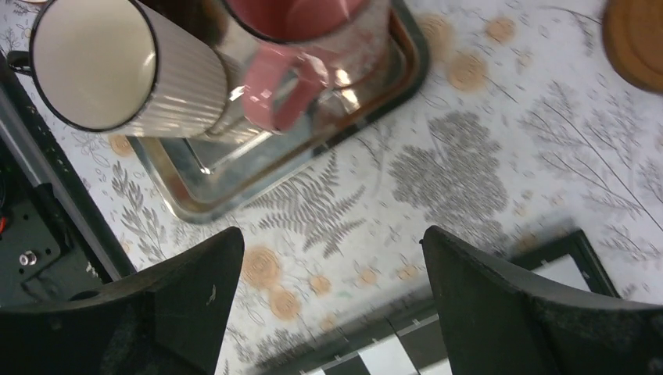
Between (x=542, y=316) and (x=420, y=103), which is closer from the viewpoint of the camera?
(x=542, y=316)

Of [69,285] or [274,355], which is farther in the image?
[69,285]

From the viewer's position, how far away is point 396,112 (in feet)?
0.896

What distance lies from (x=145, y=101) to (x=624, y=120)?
331 millimetres

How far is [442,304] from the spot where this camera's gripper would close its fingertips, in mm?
53

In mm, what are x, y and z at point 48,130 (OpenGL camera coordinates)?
(-280, 60, -327)

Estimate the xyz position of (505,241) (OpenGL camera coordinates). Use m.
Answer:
(0.137, -0.041, -0.271)

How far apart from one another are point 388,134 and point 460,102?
2.39 inches

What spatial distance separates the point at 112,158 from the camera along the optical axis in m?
0.318

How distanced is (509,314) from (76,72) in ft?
0.924

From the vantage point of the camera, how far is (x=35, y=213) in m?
0.328

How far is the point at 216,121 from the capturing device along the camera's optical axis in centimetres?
29.4

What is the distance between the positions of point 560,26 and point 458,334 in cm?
25.3

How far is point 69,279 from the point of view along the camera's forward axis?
0.339m

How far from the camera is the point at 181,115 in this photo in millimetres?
240

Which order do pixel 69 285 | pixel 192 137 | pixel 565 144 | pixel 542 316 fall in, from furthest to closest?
pixel 69 285 > pixel 192 137 > pixel 565 144 > pixel 542 316

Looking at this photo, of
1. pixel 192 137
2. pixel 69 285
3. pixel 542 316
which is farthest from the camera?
pixel 69 285

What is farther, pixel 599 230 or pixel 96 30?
pixel 599 230

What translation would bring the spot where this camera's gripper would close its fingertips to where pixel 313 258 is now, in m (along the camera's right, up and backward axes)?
(-0.018, -0.041, -0.149)

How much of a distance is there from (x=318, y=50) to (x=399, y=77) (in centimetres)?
11.4

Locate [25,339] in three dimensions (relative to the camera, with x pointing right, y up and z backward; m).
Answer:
(-0.044, -0.021, -0.048)

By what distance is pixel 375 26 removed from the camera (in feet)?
0.629

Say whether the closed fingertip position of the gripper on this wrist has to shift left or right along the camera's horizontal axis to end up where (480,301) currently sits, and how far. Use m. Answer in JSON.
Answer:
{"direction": "right", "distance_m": 0.040}

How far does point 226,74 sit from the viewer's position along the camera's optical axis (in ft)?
0.950

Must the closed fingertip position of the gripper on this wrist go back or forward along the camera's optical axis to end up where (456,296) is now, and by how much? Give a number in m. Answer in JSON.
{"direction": "back", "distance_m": 0.041}

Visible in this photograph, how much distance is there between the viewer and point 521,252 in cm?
26.8

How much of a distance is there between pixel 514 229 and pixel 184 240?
0.950ft
